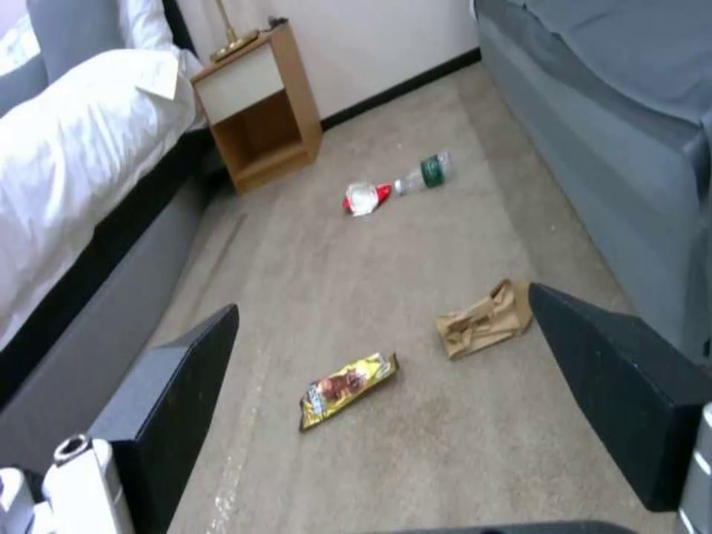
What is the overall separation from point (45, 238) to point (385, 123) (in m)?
1.258

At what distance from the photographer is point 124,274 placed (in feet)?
3.686

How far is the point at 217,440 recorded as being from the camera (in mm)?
759

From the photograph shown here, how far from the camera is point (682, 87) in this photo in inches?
15.01

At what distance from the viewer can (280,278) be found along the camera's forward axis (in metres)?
1.101

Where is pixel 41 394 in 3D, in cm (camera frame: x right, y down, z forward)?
(-74.3, 23.3, 85.5)

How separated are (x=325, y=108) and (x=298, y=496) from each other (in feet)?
5.150

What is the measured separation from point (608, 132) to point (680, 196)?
6.14 inches

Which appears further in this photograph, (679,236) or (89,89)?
(89,89)

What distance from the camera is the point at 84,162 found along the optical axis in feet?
3.356

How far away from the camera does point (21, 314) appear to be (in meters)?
0.806

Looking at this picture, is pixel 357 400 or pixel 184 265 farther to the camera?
pixel 184 265

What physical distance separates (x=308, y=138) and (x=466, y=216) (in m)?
0.960

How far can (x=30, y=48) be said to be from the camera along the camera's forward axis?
1646mm

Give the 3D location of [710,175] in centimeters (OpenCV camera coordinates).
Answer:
(32.6, -6.0, 33.5)

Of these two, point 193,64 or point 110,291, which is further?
point 193,64

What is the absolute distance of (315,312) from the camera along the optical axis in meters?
0.923

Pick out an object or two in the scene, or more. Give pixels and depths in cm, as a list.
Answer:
- garbage [347, 389]: 69.9 cm
